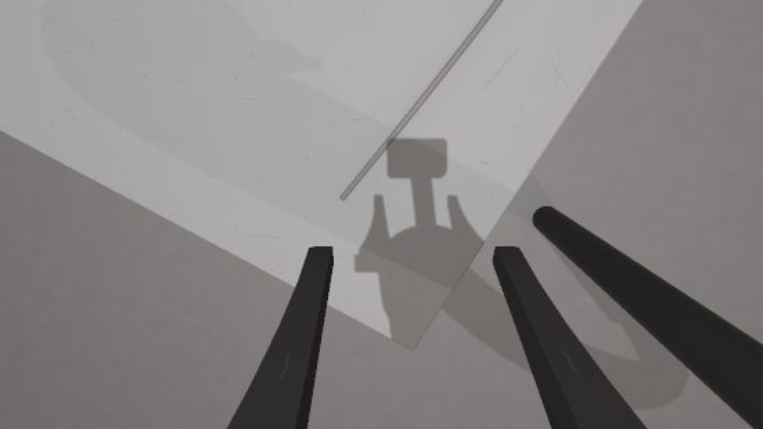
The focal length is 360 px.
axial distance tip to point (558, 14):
9.6 inches.
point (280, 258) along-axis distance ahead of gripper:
7.6 inches.
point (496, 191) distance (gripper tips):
9.4 inches.
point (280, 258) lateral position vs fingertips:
Left by 4.5 inches.
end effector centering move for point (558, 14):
Right by 5.3 inches and up by 1.9 inches.
